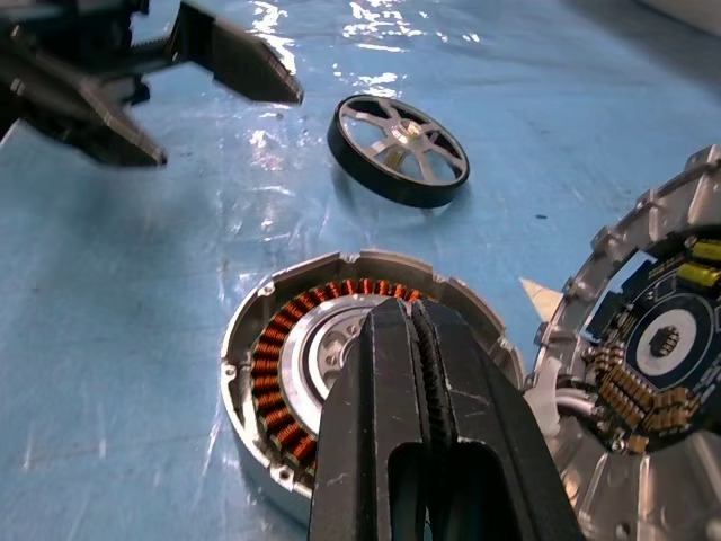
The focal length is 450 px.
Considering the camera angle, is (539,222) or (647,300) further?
(539,222)

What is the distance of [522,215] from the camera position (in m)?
0.26

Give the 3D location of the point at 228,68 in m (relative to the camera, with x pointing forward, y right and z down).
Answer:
(0.201, -0.057, -0.093)

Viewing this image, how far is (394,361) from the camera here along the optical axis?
72 millimetres

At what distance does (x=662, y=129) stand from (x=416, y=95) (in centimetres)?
20.1

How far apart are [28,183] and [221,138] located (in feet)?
0.36

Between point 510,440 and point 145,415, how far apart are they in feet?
0.46

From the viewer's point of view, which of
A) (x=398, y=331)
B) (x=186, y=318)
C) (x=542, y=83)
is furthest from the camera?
(x=542, y=83)

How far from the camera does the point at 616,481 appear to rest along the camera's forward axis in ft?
0.28

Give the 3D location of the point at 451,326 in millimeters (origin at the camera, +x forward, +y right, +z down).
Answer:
(81, 18, 10)

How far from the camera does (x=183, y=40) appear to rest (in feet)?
0.67

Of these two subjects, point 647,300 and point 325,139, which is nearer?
point 647,300

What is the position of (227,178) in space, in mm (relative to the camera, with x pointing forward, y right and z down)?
(258, -74, -55)

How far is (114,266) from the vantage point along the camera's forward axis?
20.6 cm

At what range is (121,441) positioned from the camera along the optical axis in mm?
153

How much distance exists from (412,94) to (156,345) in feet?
0.91

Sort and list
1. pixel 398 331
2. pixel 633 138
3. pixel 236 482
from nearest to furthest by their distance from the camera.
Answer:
pixel 398 331 < pixel 236 482 < pixel 633 138

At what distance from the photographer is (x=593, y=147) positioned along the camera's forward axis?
324 mm

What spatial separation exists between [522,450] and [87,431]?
15.3 cm

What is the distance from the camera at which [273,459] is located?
123 millimetres

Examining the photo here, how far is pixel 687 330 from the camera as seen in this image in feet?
0.31

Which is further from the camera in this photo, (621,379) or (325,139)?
(325,139)

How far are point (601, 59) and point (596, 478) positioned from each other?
48.3cm
